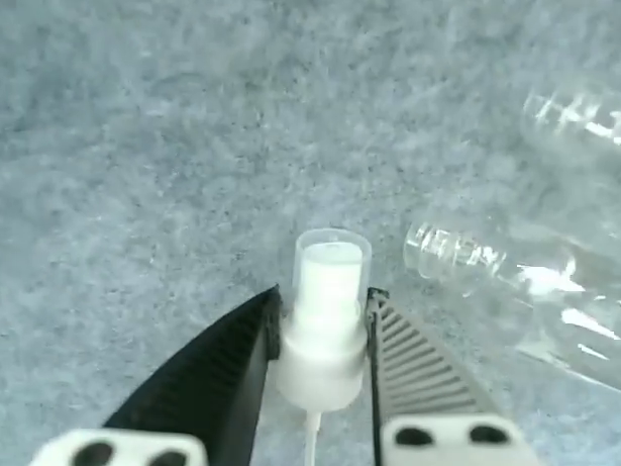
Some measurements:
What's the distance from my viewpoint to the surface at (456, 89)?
It's 11.7 cm away.
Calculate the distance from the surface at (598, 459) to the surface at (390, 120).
That's roughly 17.9 cm.
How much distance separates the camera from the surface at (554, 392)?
I'd say 17.5 cm.
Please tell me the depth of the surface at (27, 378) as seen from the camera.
It's about 17.8 cm away.
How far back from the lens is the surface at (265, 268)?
Roughly 14.8 cm from the viewpoint.
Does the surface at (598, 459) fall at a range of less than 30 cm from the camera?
yes
